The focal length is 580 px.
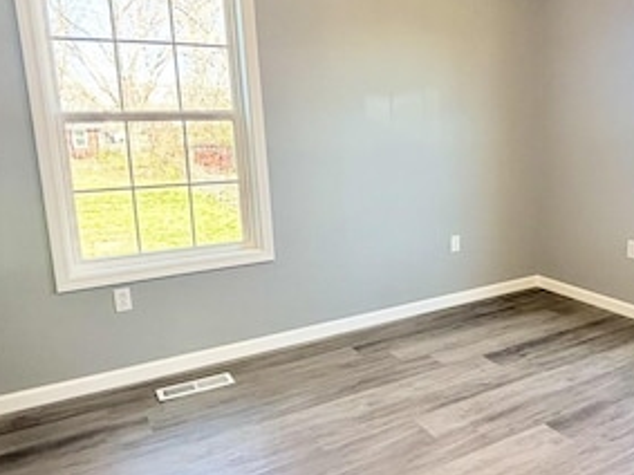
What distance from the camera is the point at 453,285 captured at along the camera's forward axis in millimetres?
4011

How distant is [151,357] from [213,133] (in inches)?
47.8

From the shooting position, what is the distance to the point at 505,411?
2.55m

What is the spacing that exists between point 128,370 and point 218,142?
49.7 inches

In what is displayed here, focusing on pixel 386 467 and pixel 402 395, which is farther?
pixel 402 395

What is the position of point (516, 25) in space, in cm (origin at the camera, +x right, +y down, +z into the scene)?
(141, -149, 388)

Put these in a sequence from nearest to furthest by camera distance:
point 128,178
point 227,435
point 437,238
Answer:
point 227,435, point 128,178, point 437,238

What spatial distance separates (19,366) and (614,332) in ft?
10.3

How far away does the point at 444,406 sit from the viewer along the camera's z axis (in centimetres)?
266

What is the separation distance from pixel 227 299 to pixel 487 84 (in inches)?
86.4

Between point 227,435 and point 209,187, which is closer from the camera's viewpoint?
point 227,435

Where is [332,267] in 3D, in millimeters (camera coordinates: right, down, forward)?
(135, 184, 3635)

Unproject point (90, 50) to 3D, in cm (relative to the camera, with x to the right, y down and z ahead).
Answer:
(-101, -89, 308)

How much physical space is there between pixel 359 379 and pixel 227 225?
3.69 ft

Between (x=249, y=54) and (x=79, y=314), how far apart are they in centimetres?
155

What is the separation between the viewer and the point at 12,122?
117 inches

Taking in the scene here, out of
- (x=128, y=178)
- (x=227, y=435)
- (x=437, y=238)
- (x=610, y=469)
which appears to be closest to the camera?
(x=610, y=469)

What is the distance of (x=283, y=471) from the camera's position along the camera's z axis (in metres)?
2.35

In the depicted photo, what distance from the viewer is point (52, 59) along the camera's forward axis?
2990 mm

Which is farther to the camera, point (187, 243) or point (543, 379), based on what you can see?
point (187, 243)

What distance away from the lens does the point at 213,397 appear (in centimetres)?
304

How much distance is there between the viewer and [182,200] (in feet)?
10.9

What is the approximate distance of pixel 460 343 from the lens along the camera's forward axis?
11.0ft
